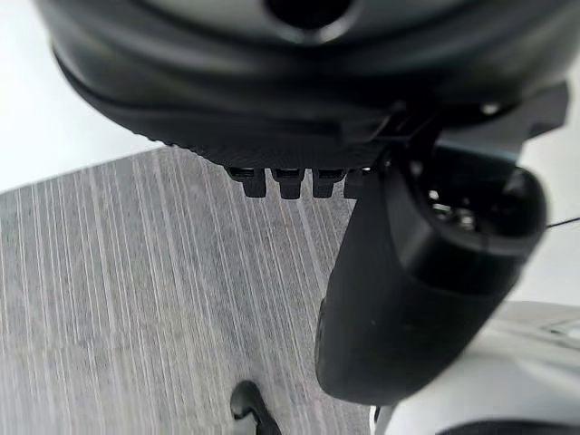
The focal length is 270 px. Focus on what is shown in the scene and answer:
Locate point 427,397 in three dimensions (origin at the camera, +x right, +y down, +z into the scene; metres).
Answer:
(0.048, 0.063, 0.103)

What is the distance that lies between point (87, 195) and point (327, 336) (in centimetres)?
77.7

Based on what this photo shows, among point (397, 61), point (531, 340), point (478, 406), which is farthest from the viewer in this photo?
point (531, 340)

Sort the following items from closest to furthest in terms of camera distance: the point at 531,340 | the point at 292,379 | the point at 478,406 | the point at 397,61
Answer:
the point at 397,61
the point at 478,406
the point at 531,340
the point at 292,379

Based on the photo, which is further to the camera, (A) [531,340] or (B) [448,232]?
(A) [531,340]

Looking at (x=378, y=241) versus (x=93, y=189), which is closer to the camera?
(x=378, y=241)

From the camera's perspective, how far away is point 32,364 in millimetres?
589

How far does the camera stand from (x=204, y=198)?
63.2cm

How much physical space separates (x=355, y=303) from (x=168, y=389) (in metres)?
0.657

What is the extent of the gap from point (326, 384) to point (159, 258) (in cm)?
60.7

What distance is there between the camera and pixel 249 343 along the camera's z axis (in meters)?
0.573

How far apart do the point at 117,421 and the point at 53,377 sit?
0.579 ft

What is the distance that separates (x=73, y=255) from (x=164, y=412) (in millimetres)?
409

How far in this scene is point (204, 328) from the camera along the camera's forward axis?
22.98 inches

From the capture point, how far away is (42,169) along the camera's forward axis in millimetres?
641

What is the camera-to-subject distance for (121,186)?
64.9 centimetres

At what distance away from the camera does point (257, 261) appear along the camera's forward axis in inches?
23.63

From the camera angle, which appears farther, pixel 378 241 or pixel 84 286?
pixel 84 286

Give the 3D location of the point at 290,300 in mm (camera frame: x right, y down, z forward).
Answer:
(-25, 149, 582)

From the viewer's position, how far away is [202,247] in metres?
0.612

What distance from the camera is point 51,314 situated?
1.988ft

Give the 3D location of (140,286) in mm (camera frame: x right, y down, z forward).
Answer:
(-360, 124, 605)

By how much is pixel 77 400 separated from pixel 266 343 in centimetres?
42.7
